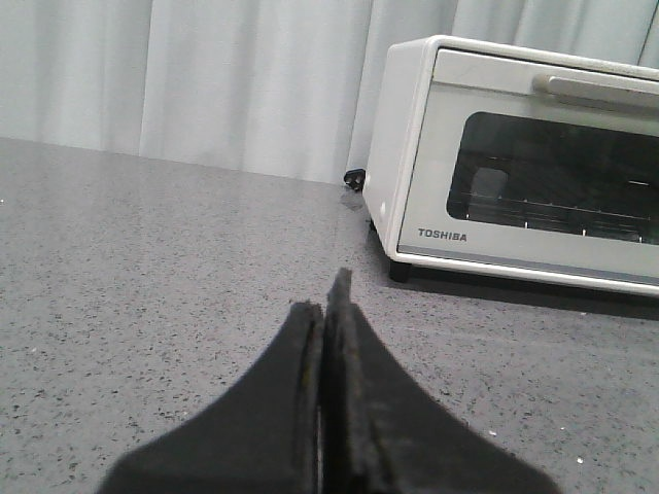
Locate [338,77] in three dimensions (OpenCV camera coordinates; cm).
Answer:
(1.2, -21.5, 74.2)

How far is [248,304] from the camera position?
367mm

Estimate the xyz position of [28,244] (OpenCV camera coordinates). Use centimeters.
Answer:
(-24.4, 1.6, 41.1)

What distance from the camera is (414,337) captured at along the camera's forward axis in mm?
355

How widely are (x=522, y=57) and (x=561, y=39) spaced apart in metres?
0.377

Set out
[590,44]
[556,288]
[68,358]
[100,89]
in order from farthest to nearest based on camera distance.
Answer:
1. [100,89]
2. [590,44]
3. [556,288]
4. [68,358]

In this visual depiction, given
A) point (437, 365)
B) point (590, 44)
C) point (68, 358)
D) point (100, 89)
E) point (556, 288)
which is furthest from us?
point (100, 89)

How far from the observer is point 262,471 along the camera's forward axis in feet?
0.184

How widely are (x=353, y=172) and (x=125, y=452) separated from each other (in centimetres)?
58.8

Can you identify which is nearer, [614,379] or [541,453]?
[541,453]

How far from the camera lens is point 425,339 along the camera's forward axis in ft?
1.162

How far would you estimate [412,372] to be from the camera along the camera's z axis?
312 mm

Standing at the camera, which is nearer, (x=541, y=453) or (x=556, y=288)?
(x=541, y=453)

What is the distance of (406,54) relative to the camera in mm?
449

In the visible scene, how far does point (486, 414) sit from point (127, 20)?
678mm

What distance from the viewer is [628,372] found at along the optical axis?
353mm

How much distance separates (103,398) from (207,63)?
0.575 metres

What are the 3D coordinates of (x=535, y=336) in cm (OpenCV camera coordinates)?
(15.5, 8.5, 38.4)

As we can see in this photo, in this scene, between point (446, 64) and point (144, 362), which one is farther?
point (446, 64)

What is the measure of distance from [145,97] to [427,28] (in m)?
0.415

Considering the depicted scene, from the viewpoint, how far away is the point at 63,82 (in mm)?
727

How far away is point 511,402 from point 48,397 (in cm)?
24.8

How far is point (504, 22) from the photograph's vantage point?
2.241 feet
